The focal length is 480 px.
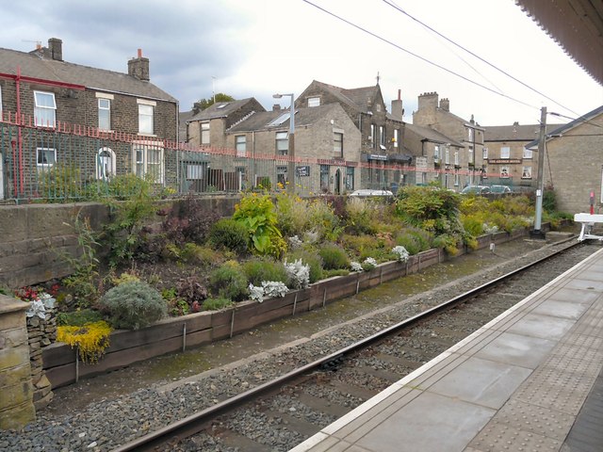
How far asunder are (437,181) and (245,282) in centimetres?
1334

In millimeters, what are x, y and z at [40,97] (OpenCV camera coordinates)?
(-12804, -6321, 23516)

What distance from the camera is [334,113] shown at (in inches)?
1460

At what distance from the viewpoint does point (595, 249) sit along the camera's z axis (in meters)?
20.3

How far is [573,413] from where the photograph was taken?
472 centimetres

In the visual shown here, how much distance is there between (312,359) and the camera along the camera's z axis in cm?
679

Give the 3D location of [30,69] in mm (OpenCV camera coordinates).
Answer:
(-13410, -7766, 23688)

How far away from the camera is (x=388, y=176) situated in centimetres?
2309

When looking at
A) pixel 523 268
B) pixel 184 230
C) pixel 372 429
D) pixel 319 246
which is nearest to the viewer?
pixel 372 429

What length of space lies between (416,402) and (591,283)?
28.6 feet

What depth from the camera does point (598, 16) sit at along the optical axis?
548cm

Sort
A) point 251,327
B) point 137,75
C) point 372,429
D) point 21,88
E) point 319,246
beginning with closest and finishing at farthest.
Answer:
point 372,429
point 251,327
point 319,246
point 21,88
point 137,75

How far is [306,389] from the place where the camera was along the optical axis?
18.9 ft

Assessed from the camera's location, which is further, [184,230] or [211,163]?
[211,163]

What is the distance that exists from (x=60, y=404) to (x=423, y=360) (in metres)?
4.71

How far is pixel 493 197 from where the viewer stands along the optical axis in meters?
28.7

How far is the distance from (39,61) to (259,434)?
89.1 ft

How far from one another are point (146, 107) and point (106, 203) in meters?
22.2

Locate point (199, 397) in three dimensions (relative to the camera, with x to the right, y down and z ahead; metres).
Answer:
(-1.16, 1.95, 5.41)

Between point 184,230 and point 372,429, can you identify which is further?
point 184,230

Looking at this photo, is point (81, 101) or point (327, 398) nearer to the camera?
point (327, 398)

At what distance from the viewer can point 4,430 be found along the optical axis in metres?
4.49

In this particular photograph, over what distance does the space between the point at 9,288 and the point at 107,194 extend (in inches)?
112
